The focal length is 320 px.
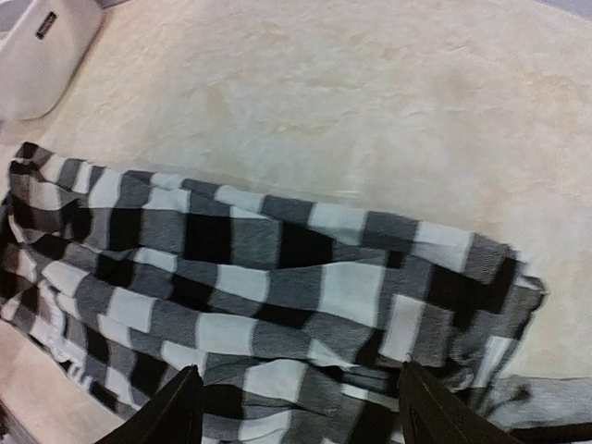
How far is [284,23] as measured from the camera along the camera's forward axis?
29.3cm

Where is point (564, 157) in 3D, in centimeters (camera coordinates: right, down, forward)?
(23.2, -5.5, 20.2)

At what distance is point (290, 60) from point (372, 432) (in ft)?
1.046

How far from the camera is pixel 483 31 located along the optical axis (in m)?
0.242

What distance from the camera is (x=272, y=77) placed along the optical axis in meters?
0.280

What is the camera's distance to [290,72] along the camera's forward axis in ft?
0.906

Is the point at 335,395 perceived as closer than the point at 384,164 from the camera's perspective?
Yes

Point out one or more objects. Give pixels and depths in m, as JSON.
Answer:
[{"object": "shirt", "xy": [277, 278], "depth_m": 0.220}]

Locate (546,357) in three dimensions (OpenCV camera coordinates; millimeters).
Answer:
(194, 107, 177)

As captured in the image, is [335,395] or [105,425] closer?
[335,395]

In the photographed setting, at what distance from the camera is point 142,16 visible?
364mm

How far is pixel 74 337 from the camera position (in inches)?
10.04

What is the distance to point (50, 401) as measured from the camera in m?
0.271

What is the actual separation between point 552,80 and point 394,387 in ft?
1.010

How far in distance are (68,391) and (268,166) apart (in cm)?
34.9

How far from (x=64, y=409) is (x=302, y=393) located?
0.316 metres

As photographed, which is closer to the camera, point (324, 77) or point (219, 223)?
point (219, 223)

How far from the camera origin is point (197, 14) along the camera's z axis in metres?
0.331
